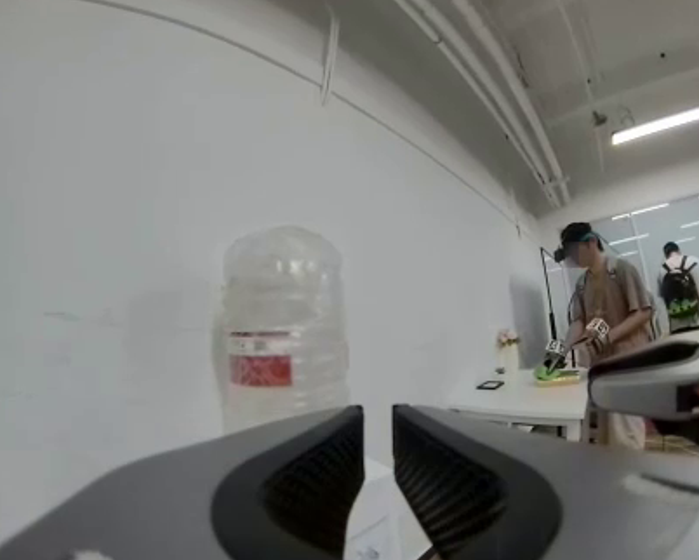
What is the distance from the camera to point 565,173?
9.282 feet

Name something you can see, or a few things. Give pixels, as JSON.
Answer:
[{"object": "dispenser", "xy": [383, 552]}]

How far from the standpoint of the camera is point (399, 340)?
3.121ft

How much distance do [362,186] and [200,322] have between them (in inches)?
28.30

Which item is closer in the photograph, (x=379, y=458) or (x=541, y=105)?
(x=379, y=458)

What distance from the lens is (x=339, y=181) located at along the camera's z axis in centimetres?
90.2

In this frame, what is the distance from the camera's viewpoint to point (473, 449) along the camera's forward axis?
0.200 feet

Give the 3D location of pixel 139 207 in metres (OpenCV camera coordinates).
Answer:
(-0.475, -0.161, 0.511)

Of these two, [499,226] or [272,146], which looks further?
[499,226]

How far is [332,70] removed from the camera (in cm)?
96.9

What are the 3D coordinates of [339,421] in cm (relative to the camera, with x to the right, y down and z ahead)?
(-0.5, 5.6, 9.8)

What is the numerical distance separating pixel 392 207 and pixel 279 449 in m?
1.06

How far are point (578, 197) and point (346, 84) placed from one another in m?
3.48

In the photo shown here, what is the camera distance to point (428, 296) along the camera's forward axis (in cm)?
111.3

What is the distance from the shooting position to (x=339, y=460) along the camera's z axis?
0.09 metres

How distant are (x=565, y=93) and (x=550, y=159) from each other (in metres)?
1.07

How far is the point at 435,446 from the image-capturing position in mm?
73

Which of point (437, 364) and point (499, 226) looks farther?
point (499, 226)
